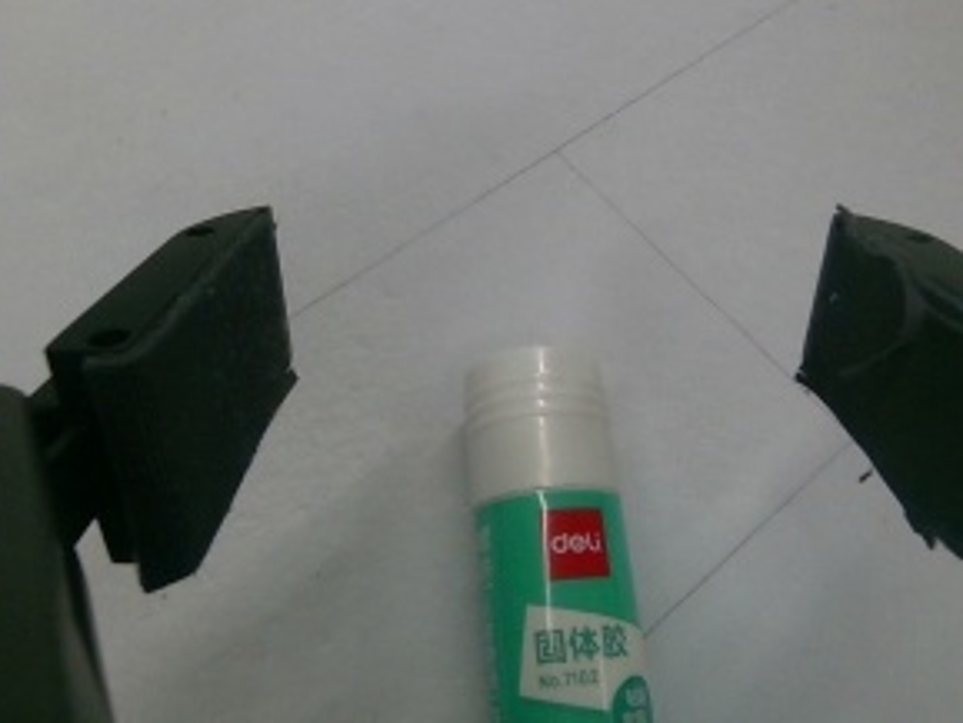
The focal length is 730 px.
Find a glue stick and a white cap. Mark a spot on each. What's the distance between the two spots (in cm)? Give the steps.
Glue stick: at (554, 568), depth ≈ 10.7 cm
White cap: at (538, 411), depth ≈ 11.8 cm
Offset across the image ≈ 2.2 cm
Depth offset = 11.8 − 10.7 = 1.1 cm
Total distance = √(offset across the image² + depth offset²) = √(2.2² + 1.1²) = 2.5 cm
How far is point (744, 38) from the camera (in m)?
0.192
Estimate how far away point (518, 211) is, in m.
0.166
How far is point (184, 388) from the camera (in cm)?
7.7
